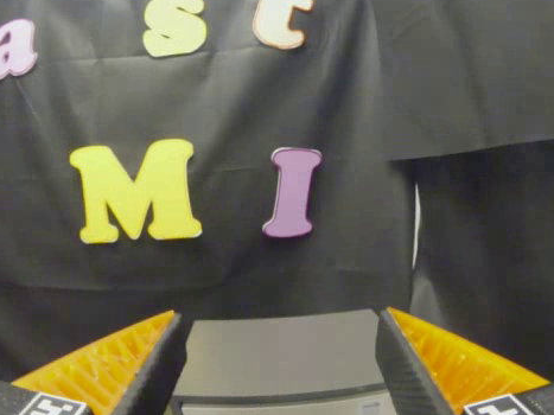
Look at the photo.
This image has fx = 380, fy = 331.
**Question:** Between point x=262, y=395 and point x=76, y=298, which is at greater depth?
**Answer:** point x=76, y=298

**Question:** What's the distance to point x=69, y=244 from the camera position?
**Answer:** 100.7 cm

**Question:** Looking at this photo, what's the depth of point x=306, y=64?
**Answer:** 108.0 cm

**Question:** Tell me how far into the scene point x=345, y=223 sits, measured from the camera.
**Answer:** 111.3 cm

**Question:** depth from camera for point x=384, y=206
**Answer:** 109.0 cm

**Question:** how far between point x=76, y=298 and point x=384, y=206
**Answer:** 98.4 cm

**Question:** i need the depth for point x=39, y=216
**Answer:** 98.4 cm

